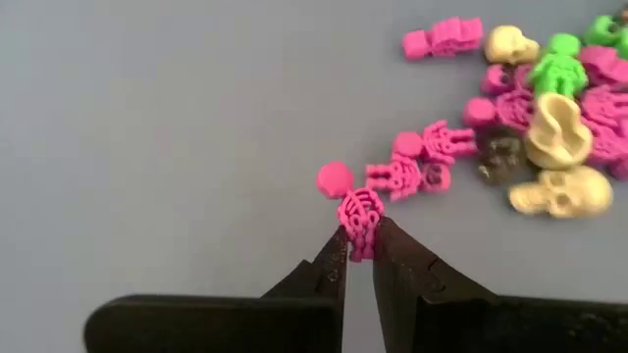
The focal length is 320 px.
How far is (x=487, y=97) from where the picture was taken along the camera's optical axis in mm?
148

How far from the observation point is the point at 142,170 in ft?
0.481

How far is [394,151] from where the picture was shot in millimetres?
135

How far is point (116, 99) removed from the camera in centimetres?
15.8

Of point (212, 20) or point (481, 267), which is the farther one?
point (212, 20)

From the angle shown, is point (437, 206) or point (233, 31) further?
point (233, 31)

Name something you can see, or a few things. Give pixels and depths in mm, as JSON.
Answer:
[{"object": "magenta skeleton", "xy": [357, 208], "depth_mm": 102}, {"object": "blue bench", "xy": [156, 127], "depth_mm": 152}]

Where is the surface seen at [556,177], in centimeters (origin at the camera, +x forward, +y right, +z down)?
(12.4, 9.5, -0.1)

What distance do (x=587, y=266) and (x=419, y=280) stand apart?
10.7 cm

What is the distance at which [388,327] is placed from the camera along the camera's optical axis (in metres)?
0.075

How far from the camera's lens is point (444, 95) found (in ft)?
0.491

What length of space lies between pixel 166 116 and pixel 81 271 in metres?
0.078

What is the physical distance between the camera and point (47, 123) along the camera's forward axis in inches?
6.15

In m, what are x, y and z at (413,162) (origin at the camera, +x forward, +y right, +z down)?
(0.132, 0.040, -0.007)

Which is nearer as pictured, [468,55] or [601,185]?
[601,185]

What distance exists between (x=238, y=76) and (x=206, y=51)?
0.024 m

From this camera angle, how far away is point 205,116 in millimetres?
153

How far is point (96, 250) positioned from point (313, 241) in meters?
0.095
